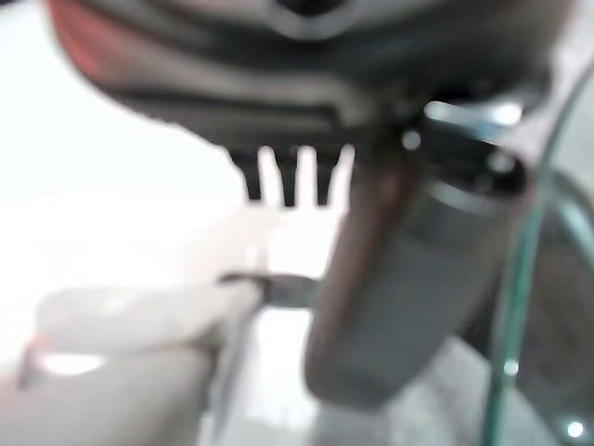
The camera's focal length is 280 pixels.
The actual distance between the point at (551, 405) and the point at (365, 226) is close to 151 mm.
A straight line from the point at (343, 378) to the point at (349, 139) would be 69 mm long.
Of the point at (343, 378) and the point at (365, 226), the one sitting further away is the point at (343, 378).
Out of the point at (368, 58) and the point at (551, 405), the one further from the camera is the point at (551, 405).
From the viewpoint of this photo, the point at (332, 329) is 77 mm away.
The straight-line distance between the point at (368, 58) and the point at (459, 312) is 48 mm.
